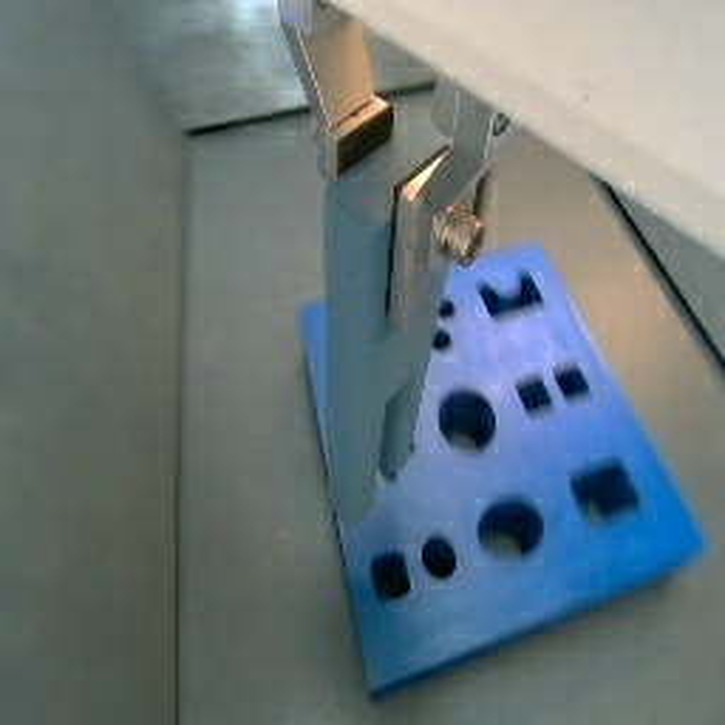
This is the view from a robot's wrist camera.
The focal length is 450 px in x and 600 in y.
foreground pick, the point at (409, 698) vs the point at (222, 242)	The point at (409, 698)
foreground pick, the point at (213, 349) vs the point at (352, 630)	The point at (352, 630)
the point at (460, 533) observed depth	0.293 meters
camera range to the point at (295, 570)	0.334 meters
